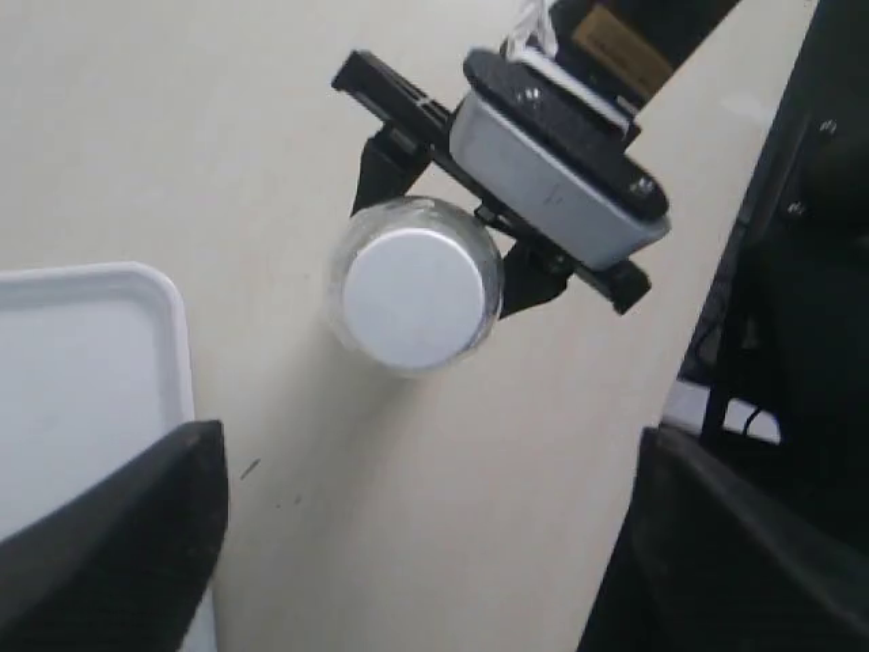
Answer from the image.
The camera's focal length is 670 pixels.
Left of the end effector or right of it, where's the tray at <82, 367>? Left
does the gripper's pointing line pass within 2 cm of the cap at <412, 298>
Reply YES or NO. YES
Question for the scene: gripper goes 40 cm ahead in its facing direction — is the tray at <82, 367> still beyond it? Reply YES or NO. NO
Depth of the cap at <412, 298> from the viewer? Roughly is fine. 19 cm
